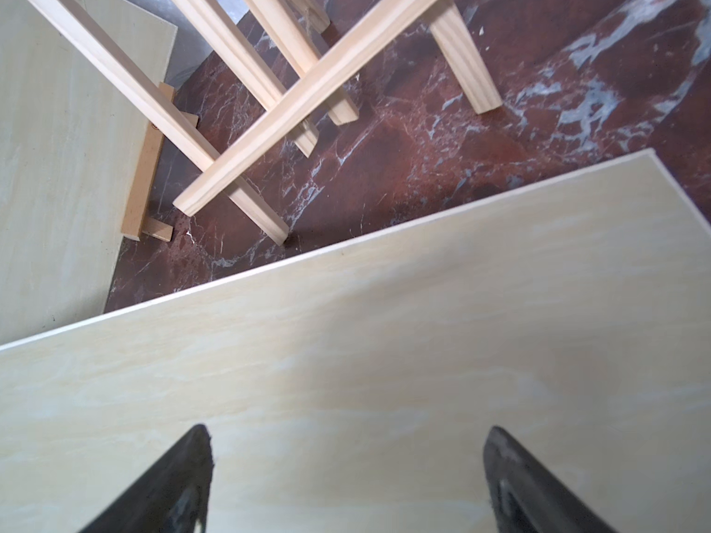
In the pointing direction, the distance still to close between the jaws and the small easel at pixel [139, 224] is 29 centimetres.
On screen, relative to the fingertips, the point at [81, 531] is lower.
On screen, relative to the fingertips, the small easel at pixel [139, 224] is higher.
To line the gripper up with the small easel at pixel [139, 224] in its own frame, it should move 25 centimetres left and 4 centimetres down.
